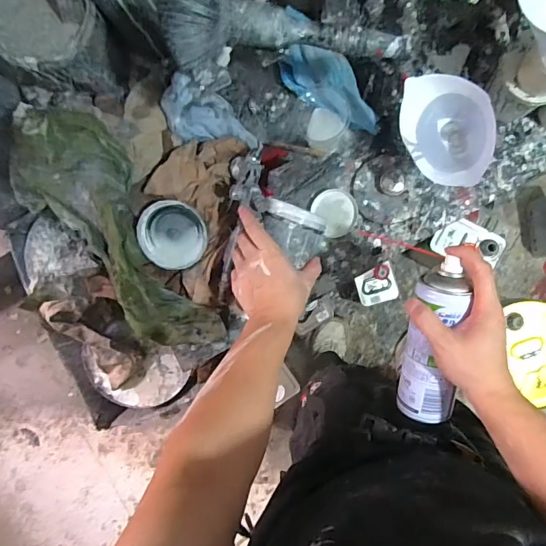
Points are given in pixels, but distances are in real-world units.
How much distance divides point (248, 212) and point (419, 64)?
339 mm

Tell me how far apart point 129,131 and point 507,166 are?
54.3cm

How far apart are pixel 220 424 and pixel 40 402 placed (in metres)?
1.277

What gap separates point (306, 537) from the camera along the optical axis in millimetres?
278

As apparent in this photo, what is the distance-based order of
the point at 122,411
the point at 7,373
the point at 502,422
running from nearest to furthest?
the point at 502,422, the point at 122,411, the point at 7,373

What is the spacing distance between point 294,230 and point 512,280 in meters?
0.955

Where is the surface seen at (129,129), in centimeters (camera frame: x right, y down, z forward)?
(-19.2, -19.3, 63.3)

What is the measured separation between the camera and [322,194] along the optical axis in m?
0.657

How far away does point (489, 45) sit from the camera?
0.619 meters

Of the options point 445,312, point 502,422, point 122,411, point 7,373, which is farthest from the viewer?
point 7,373

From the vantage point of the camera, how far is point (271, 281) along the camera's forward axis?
0.540 meters

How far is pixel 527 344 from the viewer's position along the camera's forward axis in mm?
946

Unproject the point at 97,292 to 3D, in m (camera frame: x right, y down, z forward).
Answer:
(-0.256, 0.031, 0.682)

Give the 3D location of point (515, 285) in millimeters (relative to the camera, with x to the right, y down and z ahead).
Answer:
(730, 39, 1232)

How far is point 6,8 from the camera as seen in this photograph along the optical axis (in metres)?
0.592

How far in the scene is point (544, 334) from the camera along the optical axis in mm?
993

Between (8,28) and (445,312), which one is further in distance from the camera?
(8,28)

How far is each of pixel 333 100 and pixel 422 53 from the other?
161 mm

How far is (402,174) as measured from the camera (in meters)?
0.621

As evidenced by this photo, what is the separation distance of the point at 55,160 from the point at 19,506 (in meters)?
1.301

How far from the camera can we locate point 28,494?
1.446 metres

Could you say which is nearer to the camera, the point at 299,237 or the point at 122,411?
the point at 299,237

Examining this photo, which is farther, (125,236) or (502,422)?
(125,236)
